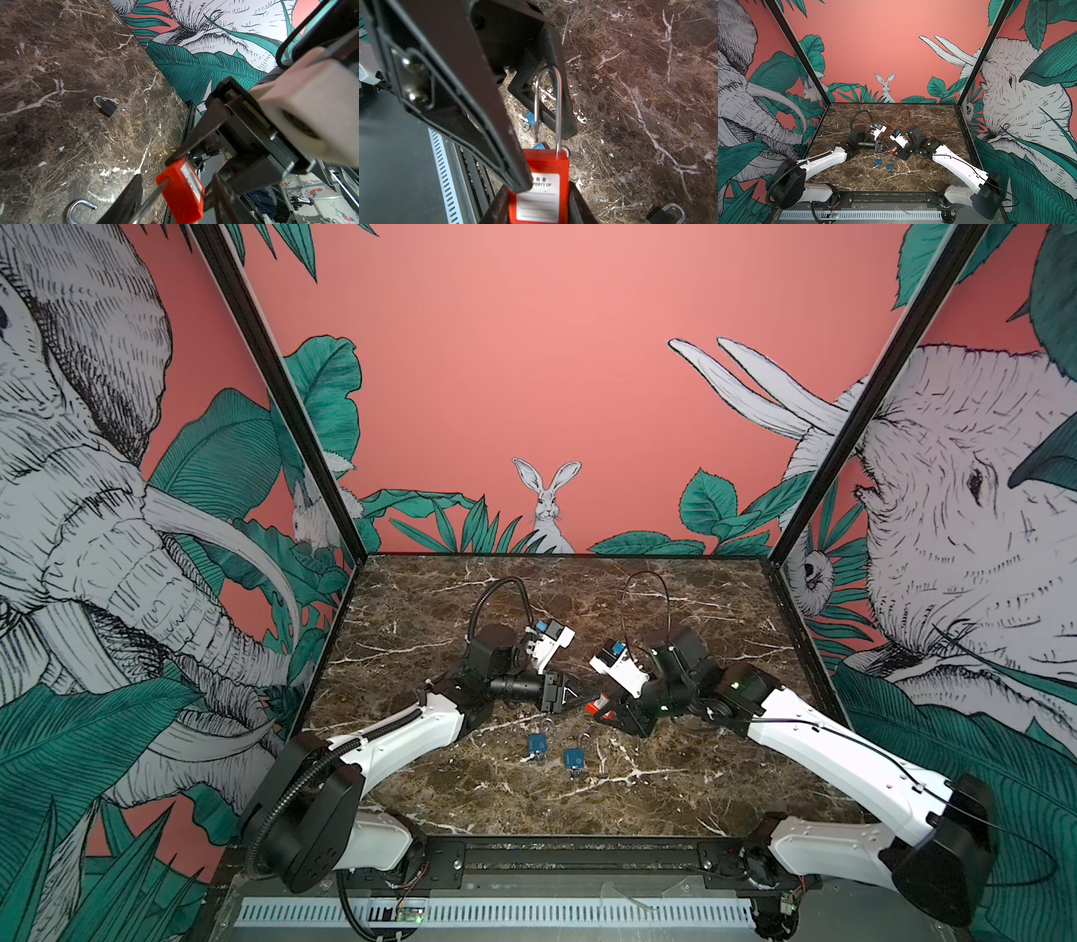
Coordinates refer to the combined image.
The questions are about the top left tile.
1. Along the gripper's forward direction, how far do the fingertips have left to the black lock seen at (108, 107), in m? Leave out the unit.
0.200
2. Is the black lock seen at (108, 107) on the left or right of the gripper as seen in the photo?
left
